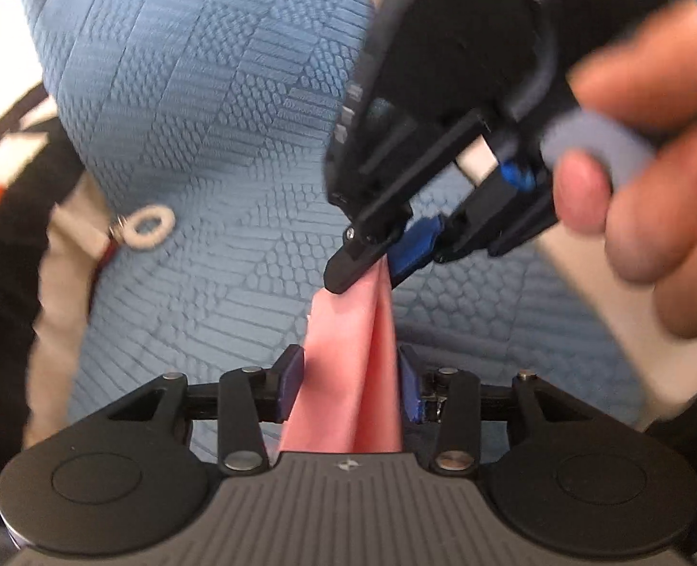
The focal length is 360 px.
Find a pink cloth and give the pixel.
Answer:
[346,382]

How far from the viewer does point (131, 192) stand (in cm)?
36.4

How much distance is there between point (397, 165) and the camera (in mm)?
139

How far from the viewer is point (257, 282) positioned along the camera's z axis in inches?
10.19

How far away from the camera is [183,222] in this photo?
338 mm

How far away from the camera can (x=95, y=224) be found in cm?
35.2

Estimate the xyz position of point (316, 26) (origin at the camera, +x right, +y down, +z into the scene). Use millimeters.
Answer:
(-32, -251, 304)

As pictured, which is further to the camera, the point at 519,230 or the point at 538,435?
the point at 519,230

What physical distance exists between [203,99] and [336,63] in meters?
0.140

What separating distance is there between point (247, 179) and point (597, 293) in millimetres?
324

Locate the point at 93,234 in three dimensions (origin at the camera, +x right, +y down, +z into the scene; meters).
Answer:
(-0.260, -0.048, 0.317)

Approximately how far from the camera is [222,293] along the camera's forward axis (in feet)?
0.854

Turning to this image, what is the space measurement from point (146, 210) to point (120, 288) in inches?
3.97

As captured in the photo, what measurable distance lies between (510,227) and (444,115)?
0.253ft

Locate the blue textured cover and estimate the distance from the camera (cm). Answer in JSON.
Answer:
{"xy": [183, 128], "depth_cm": 34.2}

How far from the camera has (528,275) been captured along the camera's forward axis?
0.205m

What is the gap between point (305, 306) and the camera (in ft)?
0.768

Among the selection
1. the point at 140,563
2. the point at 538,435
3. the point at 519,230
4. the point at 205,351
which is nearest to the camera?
the point at 140,563

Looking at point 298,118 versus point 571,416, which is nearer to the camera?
point 571,416
